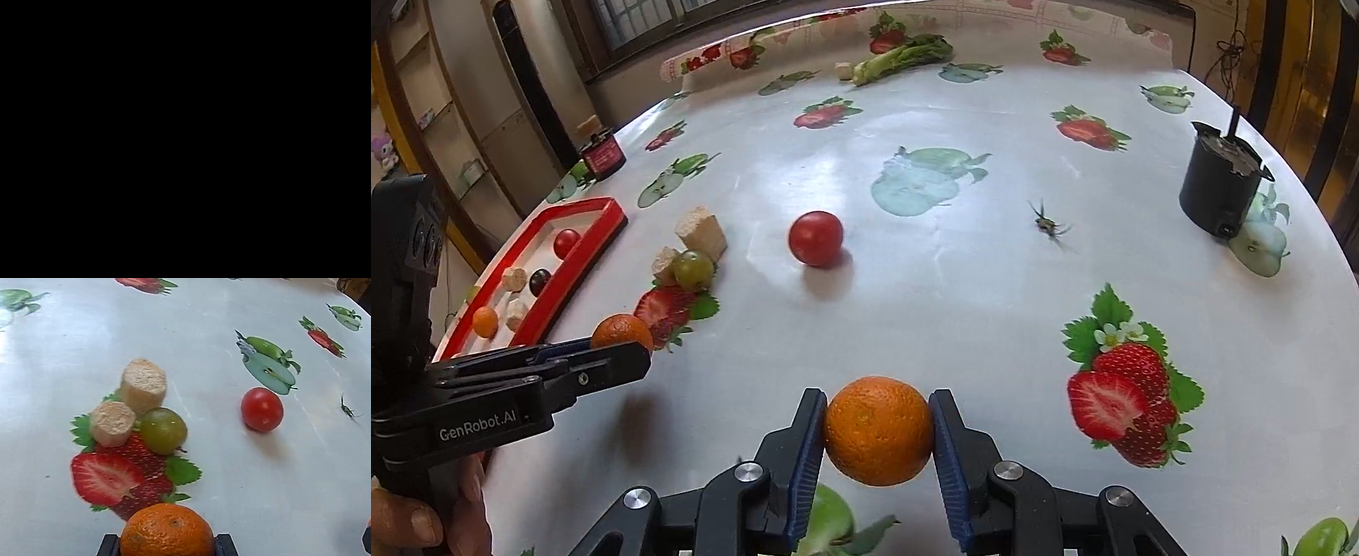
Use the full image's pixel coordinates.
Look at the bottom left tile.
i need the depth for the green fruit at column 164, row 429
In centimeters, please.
17.1 cm

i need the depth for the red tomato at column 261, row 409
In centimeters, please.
20.6 cm

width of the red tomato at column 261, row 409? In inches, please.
1.3 in

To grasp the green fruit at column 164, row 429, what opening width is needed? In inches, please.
1.0 in

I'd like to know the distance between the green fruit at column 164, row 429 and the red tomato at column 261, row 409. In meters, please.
0.078 m

